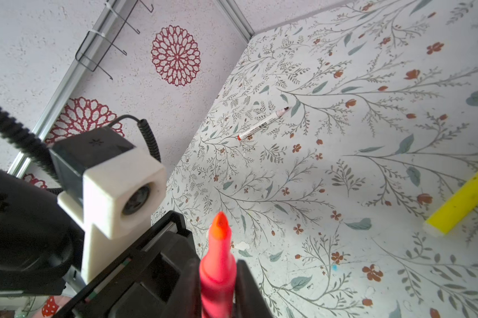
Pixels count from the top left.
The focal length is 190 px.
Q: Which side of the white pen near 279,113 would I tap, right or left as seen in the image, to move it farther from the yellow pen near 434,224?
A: right
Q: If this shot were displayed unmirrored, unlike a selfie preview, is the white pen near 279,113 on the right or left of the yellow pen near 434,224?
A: left
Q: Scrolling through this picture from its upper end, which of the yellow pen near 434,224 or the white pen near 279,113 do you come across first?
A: the white pen
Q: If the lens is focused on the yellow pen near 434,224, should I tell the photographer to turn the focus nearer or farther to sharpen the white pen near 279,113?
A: farther
